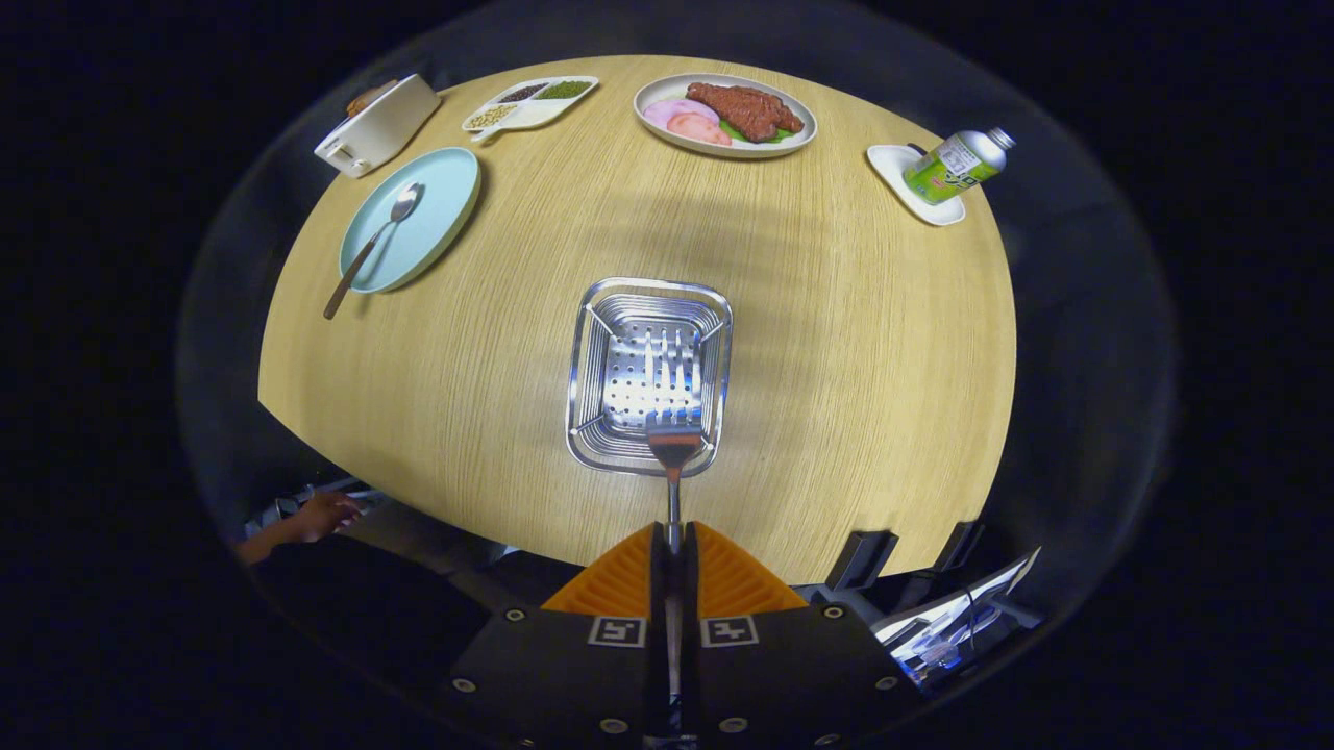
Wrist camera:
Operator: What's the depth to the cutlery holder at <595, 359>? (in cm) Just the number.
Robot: 25.8
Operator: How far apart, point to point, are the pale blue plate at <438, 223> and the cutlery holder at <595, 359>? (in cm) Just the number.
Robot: 24.9
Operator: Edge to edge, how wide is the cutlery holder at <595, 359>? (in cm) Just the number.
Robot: 12.4
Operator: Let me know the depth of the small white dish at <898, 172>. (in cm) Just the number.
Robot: 25.5
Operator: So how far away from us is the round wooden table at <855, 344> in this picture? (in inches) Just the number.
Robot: 10.2
